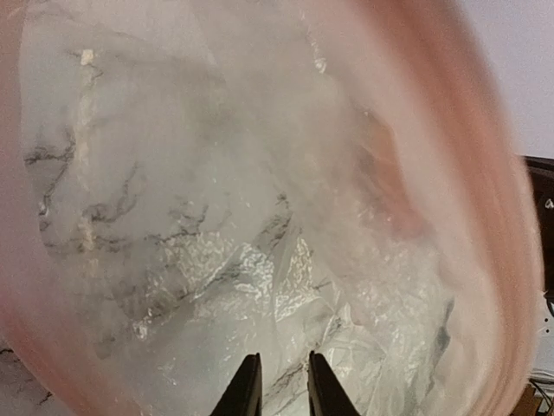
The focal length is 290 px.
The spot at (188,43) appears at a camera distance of 10.0 cm.
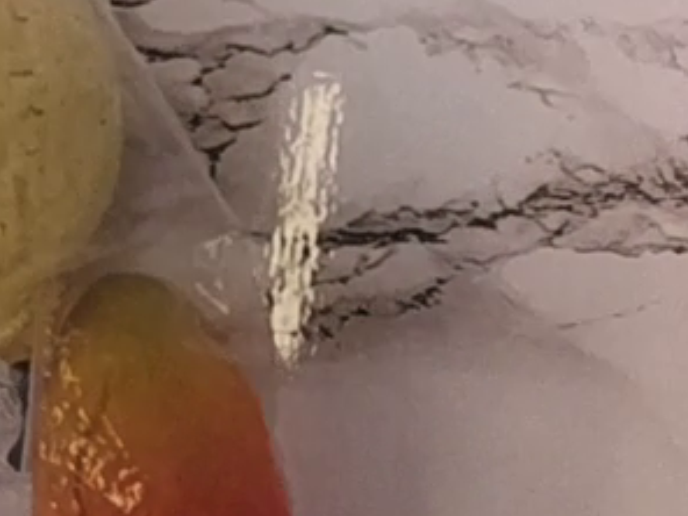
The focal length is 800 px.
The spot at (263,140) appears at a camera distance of 17.7 cm.
